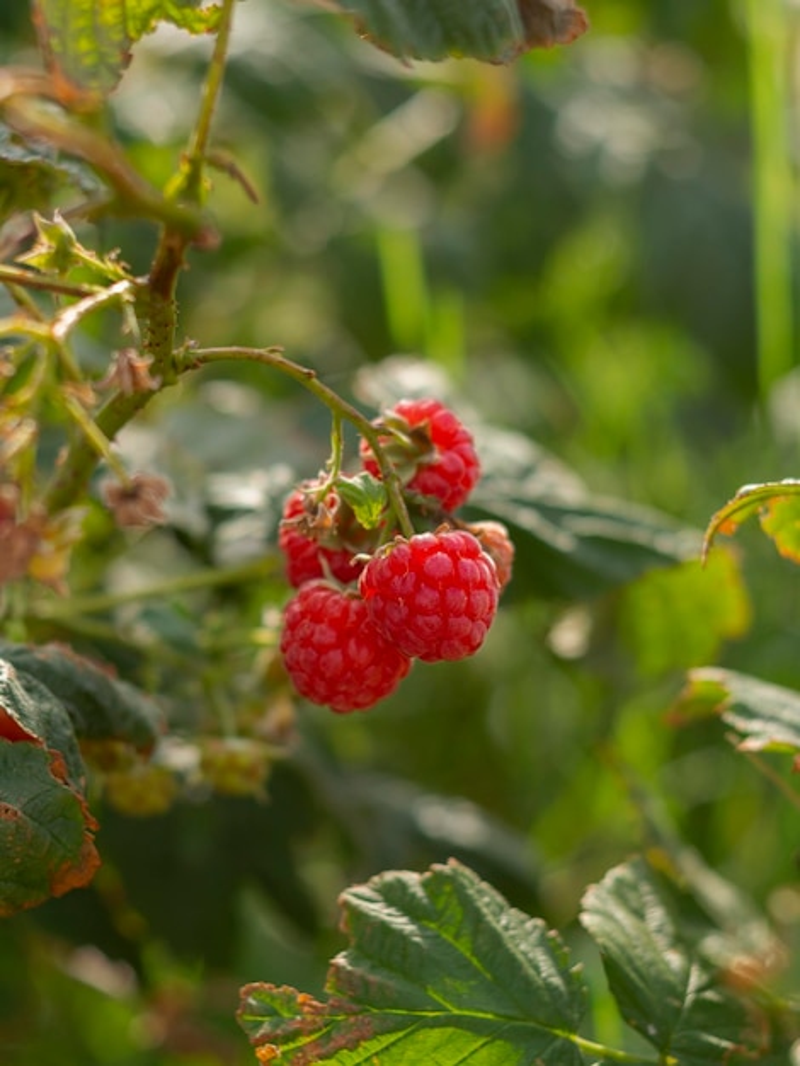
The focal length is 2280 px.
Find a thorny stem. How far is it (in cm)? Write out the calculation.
Pixel: (329, 402)
Edges: (201, 348), (412, 525)
Apparent size = sqrt((412 - 201)^2 + (525 - 348)^2) = 275 px
Actual size: about 3.5 cm
Distance from the camera = focal length * actual size / apparent size = 2280 * 3.5 / 275 = 29.0 cm
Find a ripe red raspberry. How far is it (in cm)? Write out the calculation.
Pixel: (433, 595)
Edges: (361, 576), (496, 610)
Apparent size = sqrt((496 - 361)^2 + (610 - 576)^2) = 139 px
Actual size: about 1.8 cm
Distance from the camera = focal length * actual size / apparent size = 2280 * 1.8 / 139 = 29.5 cm
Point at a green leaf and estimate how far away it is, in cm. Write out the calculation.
Pixel: (429, 985)
Edges: (242, 1002), (576, 971)
Apparent size = sqrt((576 - 242)^2 + (1002 - 971)^2) = 335 px
Actual size: about 4.5 cm
Distance from the camera = focal length * actual size / apparent size = 2280 * 4.5 / 335 = 30.6 cm
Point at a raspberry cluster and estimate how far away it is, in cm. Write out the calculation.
Pixel: (383, 566)
Edges: (332, 709), (448, 409)
Apparent size = sqrt((448 - 332)^2 + (709 - 409)^2) = 322 px
Actual size: about 4.3 cm
Distance from the camera = focal length * actual size / apparent size = 2280 * 4.3 / 322 = 30.4 cm
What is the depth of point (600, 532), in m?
0.383
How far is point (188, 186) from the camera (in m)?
0.291
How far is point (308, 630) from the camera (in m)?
0.306
